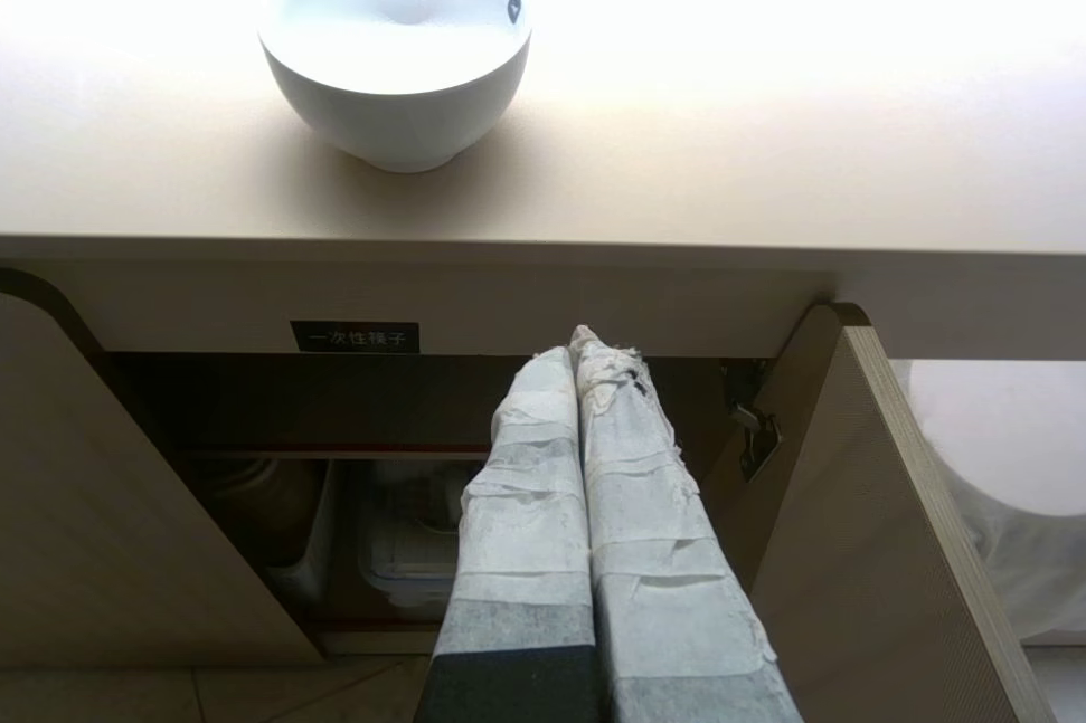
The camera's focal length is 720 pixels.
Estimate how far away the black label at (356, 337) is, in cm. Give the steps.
True size ≈ 7.0 cm
Opposite edges: (294, 337), (418, 338)
Size in pixels = √((418 - 294)² + (338 - 337)²) = 124 px
Distance from the camera = focal length · true size / size in pixels = 720 · 7.0 / 124 = 40.6 cm
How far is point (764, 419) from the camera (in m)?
0.470
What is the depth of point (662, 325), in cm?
40.2
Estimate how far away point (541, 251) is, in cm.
33.3
